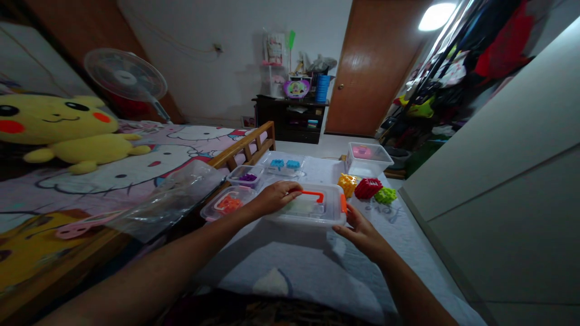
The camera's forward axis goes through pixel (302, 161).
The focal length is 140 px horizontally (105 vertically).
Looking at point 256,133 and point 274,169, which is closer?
point 274,169

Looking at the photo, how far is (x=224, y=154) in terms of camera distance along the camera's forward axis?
23.92 inches

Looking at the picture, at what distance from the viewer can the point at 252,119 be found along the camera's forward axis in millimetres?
2472

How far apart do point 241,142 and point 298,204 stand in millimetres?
548

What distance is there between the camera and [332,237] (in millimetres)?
379

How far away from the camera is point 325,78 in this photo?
160.4 centimetres

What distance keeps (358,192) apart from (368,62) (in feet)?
7.18

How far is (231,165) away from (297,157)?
1.049 feet

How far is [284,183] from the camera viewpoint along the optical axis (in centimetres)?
31.5

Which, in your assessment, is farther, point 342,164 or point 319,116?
point 319,116

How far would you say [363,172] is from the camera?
24.97 inches

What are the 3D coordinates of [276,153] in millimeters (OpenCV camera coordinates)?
(-138, -54, 750)

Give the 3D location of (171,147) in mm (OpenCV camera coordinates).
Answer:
(-851, -117, 916)

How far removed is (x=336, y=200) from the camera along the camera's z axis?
0.36 m

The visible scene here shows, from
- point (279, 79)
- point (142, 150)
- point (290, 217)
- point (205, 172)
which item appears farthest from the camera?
point (279, 79)

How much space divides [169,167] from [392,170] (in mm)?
1836

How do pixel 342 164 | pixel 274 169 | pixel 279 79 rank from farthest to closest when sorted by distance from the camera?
pixel 279 79, pixel 342 164, pixel 274 169

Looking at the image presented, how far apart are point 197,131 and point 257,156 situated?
63.2 cm

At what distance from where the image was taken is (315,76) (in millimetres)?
1720

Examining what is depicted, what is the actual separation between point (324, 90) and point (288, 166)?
1641mm

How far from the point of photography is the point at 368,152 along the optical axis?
1350 mm

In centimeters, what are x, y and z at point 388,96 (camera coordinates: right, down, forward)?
(120.5, -118.9, 196.8)

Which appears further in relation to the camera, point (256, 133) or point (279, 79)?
point (279, 79)
